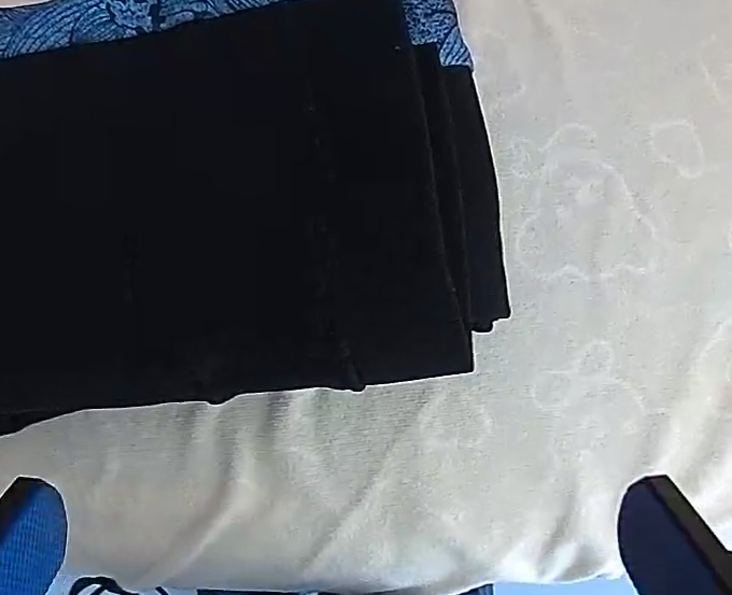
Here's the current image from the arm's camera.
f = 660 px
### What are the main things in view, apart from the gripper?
Folded black fabric, blue patterned fabric, cream cloth

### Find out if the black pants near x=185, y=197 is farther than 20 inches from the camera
no

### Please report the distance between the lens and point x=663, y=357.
roughly 12.0 inches

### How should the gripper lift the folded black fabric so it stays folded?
Grip all layers together and lift gently

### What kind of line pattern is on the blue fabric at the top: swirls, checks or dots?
Swirls

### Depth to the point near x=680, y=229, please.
roughly 12.0 inches

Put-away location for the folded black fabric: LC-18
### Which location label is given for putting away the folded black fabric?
The folded black fabric goes to location LC-18.

